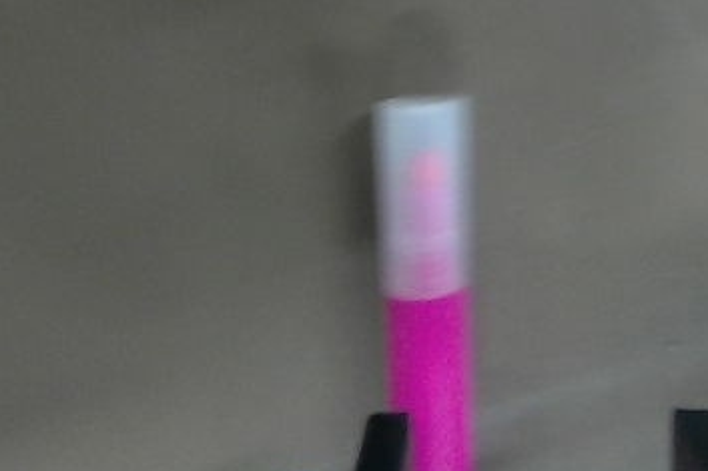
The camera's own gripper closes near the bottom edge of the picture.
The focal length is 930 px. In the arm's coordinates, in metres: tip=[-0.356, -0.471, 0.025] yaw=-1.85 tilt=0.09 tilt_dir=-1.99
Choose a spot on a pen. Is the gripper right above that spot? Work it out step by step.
Pen: at (430, 347)
Going straight down, the gripper lands at: (516, 387)
Error right in the picture: about -0.018 m
Error up in the picture: about 0.013 m
Picture right, in the arm's axes = (cos(yaw), sin(yaw)) = (cos(-1.85), sin(-1.85)) = (-0.276, -0.961)
Picture up, in the arm's axes = (-sin(yaw), cos(yaw)) = (0.961, -0.276)
Move = error right * picture right + error up * picture up = -0.018 * (-0.276, -0.961) + 0.013 * (0.961, -0.276) = (0.017, 0.014) m
New position = tip + move = (-0.356, -0.471) + (0.017, 0.014) = (-0.339, -0.457) m
Length of the move = sqrt(0.017^2 + 0.014^2) = 0.022 m
Lined up (within 0.02 m)? 0.022 >= 0.02, so no
